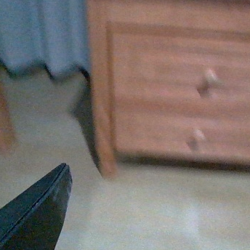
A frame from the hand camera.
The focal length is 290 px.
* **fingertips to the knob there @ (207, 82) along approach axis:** 0.415 m
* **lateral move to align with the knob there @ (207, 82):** 0.080 m to the right
